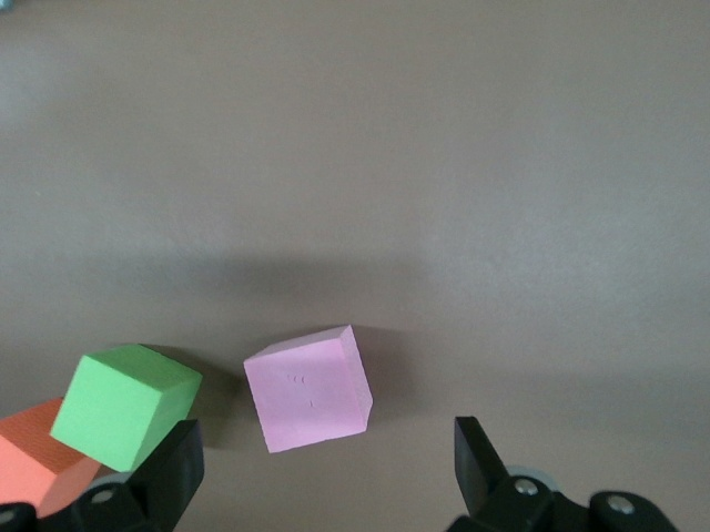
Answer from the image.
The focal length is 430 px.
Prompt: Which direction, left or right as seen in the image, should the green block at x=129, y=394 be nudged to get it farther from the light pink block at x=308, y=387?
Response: left

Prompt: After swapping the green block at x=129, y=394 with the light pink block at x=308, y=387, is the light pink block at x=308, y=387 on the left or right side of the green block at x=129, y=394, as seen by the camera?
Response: left

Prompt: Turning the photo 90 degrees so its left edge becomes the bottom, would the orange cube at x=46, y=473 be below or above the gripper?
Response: below

